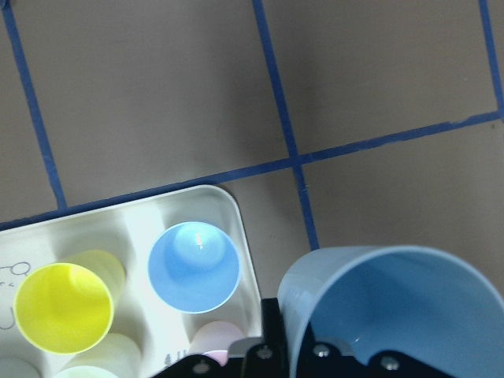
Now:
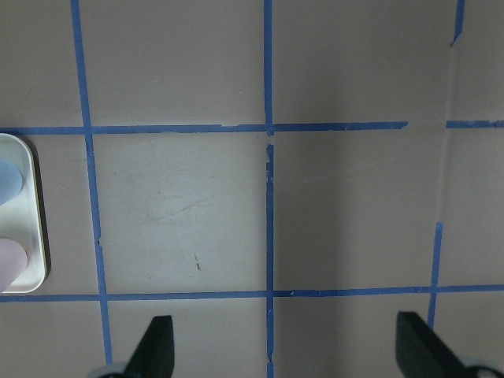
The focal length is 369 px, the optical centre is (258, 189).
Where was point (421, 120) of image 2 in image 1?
out of view
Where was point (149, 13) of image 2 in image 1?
[354, 7]
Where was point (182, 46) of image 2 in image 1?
[395, 38]
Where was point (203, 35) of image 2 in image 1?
[418, 20]
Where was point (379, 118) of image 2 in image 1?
out of view
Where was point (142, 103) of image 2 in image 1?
[356, 115]
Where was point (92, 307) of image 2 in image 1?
out of view
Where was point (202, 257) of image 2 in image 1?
hidden
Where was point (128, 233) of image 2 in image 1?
hidden
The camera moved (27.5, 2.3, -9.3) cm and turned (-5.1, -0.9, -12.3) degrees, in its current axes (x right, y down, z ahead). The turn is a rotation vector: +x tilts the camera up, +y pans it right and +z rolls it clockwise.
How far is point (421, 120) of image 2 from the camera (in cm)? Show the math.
In image 1: out of view, so can't triangulate
Depth ≈ 48.7 cm
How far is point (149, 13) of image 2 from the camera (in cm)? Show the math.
In image 1: (354, 7)
Lens distortion: small
With the camera's turn undone = (354, 7) rotated by (5.1, 0.9, 12.3) degrees = (407, -9)
Disparity in x = 407 - 149 = 258 px
Pixels from centre = 407 - 258 = 149 px
Depth = (focal length * move right - pixels from centre * move ahead) / disparity = (369 * 27.5 - 149 * (-9.3)) / 258 = (10147.5 - (-1385.7)) / 258 = 11533.2 / 258 = 44.7 cm
